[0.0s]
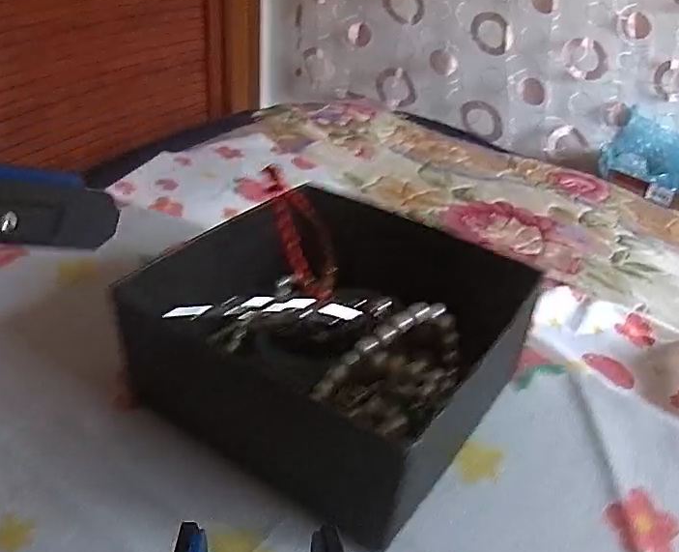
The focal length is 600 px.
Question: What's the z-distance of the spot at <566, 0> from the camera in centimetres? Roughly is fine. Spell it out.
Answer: one hundred seventy-one centimetres

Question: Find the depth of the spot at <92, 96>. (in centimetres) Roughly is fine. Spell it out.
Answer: one hundred two centimetres

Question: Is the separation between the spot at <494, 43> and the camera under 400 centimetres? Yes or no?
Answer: yes

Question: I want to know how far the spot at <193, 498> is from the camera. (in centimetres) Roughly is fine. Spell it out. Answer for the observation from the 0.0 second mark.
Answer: twenty centimetres

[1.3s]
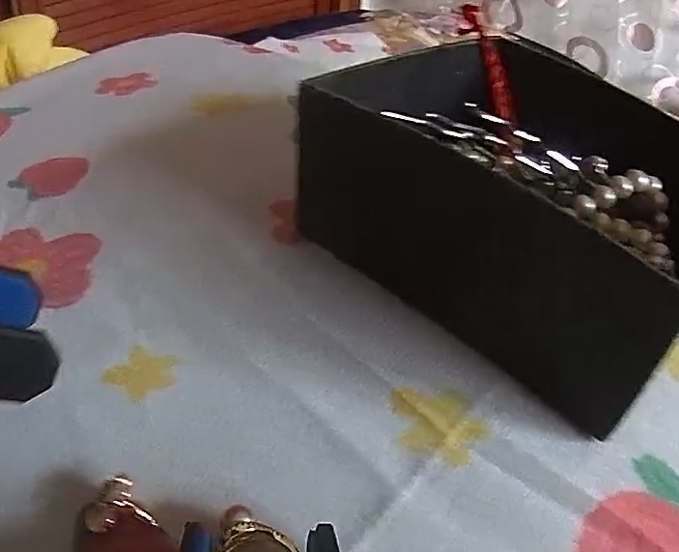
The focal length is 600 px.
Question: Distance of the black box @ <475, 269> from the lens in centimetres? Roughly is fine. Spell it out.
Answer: sixteen centimetres

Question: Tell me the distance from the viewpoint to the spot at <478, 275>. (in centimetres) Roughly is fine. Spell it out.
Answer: sixteen centimetres

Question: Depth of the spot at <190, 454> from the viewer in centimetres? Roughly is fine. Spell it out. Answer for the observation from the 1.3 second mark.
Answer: fourteen centimetres

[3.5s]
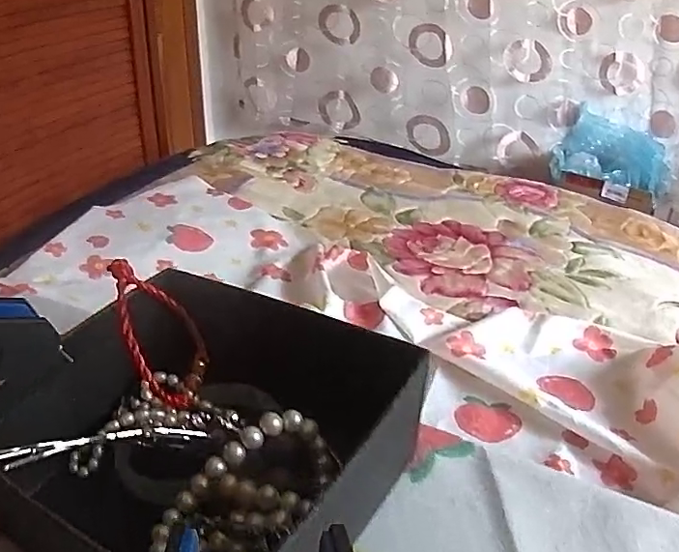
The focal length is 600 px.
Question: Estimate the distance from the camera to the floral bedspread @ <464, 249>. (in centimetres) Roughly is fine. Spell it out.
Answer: one hundred five centimetres

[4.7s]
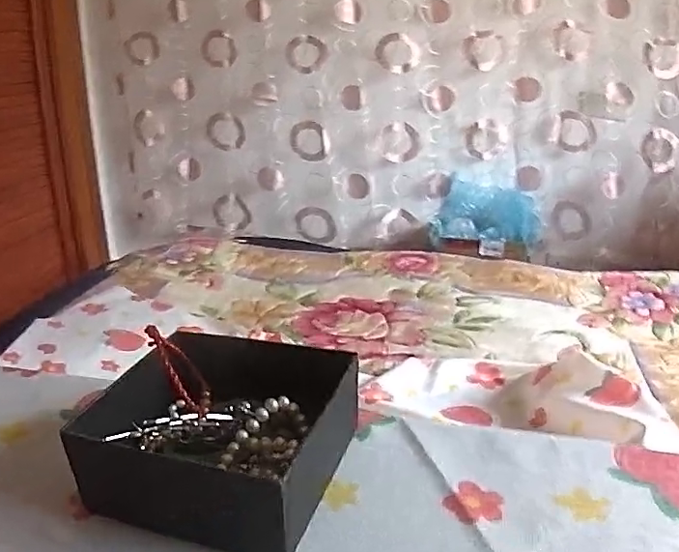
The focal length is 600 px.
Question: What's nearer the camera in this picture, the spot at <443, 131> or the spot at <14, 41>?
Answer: the spot at <14, 41>

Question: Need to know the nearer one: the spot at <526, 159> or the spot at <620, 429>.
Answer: the spot at <620, 429>

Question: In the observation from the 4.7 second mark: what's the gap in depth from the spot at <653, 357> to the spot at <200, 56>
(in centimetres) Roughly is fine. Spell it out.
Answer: one hundred seven centimetres

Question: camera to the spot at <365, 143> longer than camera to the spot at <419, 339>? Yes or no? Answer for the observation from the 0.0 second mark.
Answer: yes

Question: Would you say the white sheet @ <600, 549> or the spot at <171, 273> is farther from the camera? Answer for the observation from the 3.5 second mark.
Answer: the spot at <171, 273>

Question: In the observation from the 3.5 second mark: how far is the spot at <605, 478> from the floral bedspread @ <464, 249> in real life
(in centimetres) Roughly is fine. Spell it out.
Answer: fifty-five centimetres

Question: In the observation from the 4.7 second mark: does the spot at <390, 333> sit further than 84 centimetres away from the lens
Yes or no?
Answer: yes

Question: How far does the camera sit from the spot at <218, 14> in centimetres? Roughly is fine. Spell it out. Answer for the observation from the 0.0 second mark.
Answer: one hundred twenty-five centimetres

